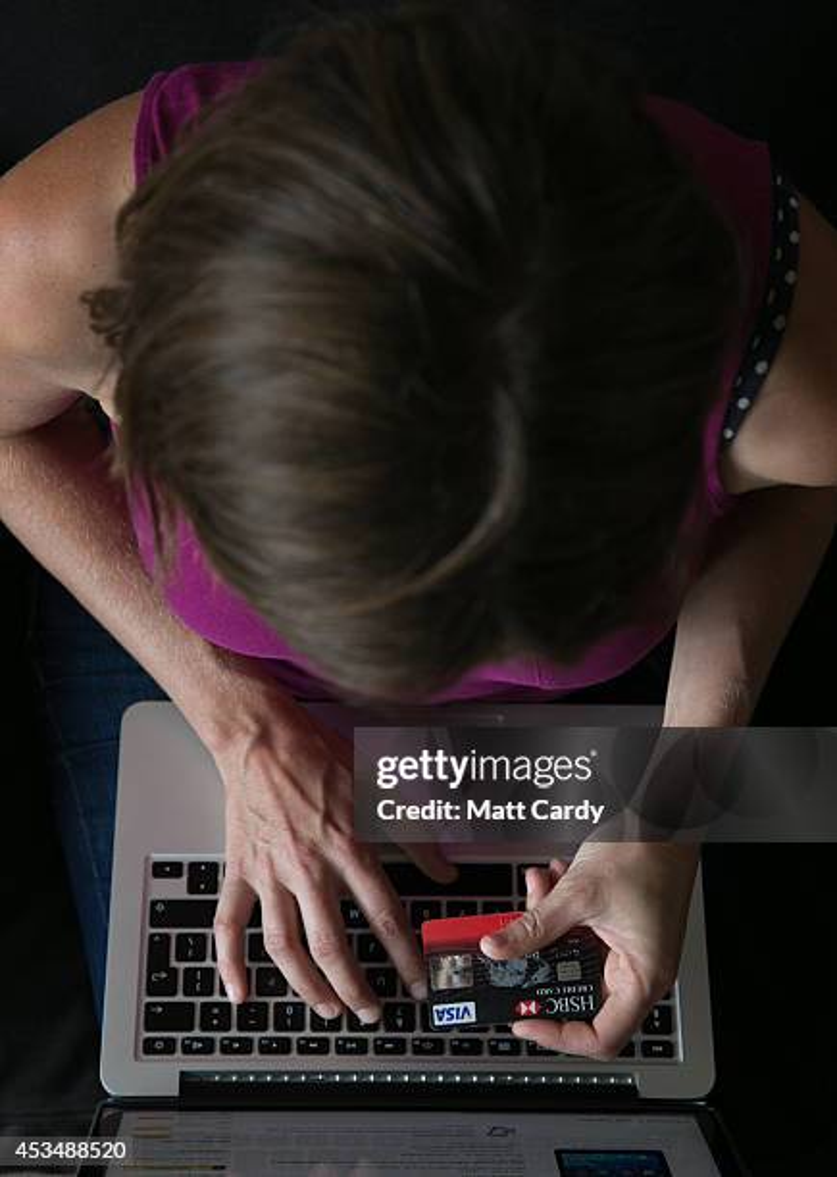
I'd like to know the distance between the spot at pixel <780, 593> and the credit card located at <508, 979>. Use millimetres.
about 246 millimetres
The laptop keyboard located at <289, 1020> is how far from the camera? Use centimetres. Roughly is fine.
about 97 centimetres
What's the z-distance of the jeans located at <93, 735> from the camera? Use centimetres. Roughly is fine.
about 110 centimetres
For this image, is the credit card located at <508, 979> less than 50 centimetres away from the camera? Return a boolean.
false
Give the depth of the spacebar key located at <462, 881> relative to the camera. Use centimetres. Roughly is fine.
about 98 centimetres
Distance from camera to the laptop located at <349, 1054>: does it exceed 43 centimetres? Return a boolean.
true
